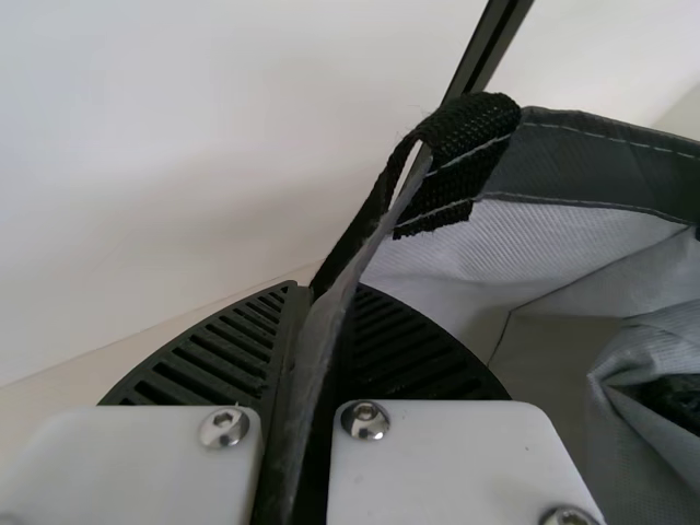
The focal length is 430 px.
estimated 3D distance, the spot at pixel (132, 336) to the spot at pixel (273, 247): 14.1 cm.
estimated depth of the spot at pixel (132, 336): 35.8 cm.
the spot at pixel (46, 36) depth: 14.2 cm.
real distance the spot at pixel (11, 200) to the spot at pixel (50, 60): 7.5 cm.
lens-to-spot at pixel (140, 28) distance: 15.5 cm.
Euclidean distance the spot at pixel (193, 161) to the spot at pixel (140, 28): 7.8 cm.
depth to the spot at pixel (11, 200): 18.9 cm.
